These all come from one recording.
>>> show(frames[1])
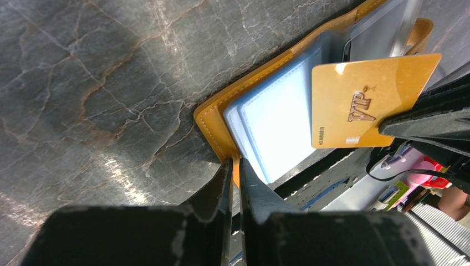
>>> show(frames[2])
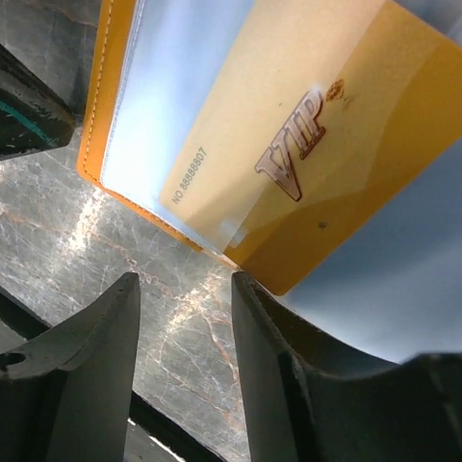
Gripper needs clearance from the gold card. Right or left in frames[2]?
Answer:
left
